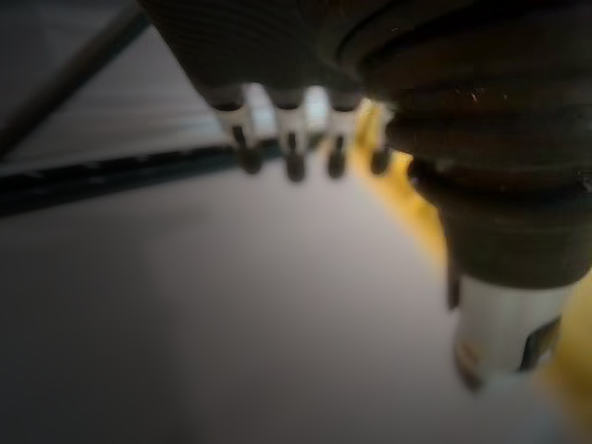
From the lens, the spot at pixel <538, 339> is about 2.3 inches away.
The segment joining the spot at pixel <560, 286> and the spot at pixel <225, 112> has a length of 5.5 inches.
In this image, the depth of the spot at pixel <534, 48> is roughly 1.6 inches.
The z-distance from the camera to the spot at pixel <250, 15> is 2.7 inches.
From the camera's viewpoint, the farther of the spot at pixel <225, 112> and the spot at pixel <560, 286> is the spot at pixel <225, 112>.
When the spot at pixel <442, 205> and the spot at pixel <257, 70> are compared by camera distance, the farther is the spot at pixel <257, 70>.
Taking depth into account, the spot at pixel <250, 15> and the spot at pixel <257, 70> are 0.8 inches apart.
